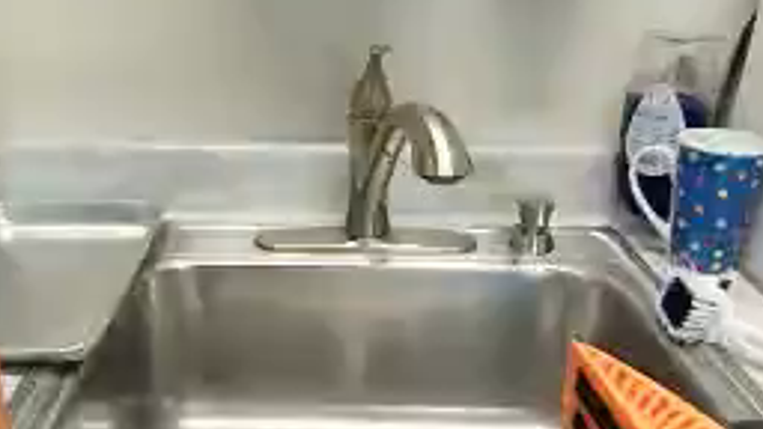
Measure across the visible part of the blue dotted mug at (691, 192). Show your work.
True size: about 13.9 cm
Opposite edges: (671, 253), (713, 128)
Apparent size = sqrt((713 - 671)^2 + (253 - 128)^2) = 132 px
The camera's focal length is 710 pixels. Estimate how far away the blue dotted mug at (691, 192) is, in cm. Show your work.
Depth = focal length * true size / apparent size = 710 * 13.9 / 132 = 74.8 cm
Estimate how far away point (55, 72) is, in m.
0.885
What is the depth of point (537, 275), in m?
0.795
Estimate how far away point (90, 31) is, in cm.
86.3
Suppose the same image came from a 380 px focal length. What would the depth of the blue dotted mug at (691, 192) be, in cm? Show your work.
Depth = focal length * true size / apparent size = 380 * 13.9 / 132 = 40.0 cm
